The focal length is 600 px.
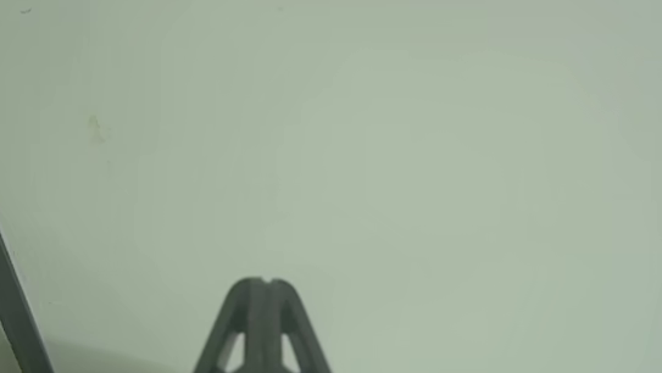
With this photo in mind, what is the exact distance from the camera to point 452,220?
0.645 m

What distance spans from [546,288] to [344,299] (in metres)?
0.220

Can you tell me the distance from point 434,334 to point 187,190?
1.085 ft

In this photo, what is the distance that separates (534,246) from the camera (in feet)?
2.134

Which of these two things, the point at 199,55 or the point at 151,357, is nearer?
the point at 199,55

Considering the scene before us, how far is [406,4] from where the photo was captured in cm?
57.4

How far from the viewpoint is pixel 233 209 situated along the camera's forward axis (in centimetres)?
64.5

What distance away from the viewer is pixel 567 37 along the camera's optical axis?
0.576 metres

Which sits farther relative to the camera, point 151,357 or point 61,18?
point 151,357

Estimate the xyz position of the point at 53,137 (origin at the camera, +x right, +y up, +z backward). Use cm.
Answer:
(-29.3, 5.4, -61.0)

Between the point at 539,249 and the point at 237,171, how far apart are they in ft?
1.084

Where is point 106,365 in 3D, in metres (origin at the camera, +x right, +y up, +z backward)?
(-0.293, -0.233, -0.726)

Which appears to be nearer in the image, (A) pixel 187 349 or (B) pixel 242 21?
(B) pixel 242 21

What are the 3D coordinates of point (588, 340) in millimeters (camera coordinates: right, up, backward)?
(293, -176, -687)

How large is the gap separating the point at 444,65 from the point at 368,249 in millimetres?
204

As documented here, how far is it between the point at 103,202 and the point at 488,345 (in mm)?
473

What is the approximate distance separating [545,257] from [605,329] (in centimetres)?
11.9

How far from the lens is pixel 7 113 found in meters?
0.599

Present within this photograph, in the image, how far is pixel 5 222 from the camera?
647 mm

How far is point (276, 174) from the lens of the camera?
63.3 cm

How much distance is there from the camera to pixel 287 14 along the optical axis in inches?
22.69
